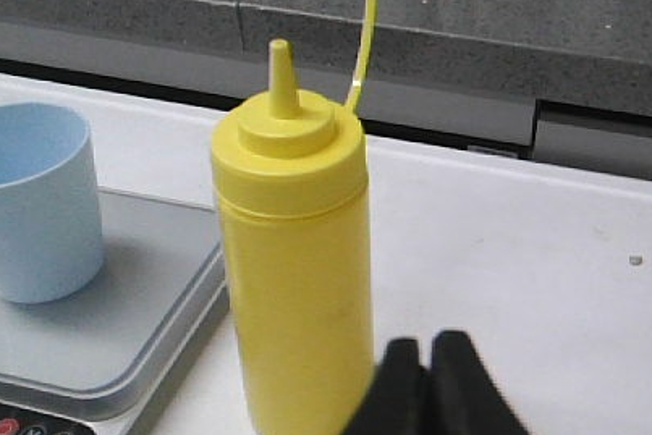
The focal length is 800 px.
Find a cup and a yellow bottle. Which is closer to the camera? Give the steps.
Cup: at (46, 217), depth ≈ 37.2 cm
Yellow bottle: at (290, 149), depth ≈ 29.9 cm
Comparison: 29.9 < 37.2
Answer: yellow bottle
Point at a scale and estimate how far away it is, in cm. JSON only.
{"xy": [31, 392], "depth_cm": 36.9}
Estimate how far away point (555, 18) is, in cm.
57.6
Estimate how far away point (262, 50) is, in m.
0.596
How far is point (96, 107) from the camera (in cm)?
64.3
